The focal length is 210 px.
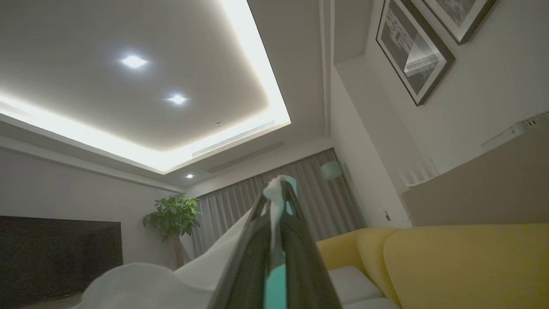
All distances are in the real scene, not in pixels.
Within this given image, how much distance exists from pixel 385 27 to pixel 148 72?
1973 mm

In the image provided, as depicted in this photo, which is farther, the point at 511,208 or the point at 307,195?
the point at 307,195

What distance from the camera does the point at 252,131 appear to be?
3.23 metres

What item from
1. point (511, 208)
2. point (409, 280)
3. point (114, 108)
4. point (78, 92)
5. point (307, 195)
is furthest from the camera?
point (307, 195)

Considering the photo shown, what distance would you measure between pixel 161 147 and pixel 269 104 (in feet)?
5.62

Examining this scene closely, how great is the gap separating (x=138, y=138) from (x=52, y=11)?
1.65 metres

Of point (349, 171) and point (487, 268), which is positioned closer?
point (487, 268)

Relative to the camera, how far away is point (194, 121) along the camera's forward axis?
277.4 cm

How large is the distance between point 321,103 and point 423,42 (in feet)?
5.97

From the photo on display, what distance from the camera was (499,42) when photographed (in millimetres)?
745

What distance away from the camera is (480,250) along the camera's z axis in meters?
0.49

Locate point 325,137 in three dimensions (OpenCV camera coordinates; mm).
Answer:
(915, -609, 3806)

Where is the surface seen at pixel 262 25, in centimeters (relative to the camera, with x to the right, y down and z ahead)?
(-10.0, -116.5, 165.9)

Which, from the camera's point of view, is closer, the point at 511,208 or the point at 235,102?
the point at 511,208

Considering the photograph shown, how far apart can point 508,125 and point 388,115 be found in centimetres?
92.7

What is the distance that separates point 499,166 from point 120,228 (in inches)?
131.50

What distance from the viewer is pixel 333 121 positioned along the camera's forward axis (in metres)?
2.94

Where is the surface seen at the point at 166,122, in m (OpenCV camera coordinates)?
(-1.352, -0.616, 2.628)

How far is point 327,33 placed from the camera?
5.753 ft

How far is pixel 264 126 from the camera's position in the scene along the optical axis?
3.21 m

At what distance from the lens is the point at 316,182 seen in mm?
3670

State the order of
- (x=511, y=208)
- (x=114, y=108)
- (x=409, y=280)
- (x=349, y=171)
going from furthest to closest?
(x=349, y=171) → (x=114, y=108) → (x=409, y=280) → (x=511, y=208)

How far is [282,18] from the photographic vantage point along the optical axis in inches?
64.85
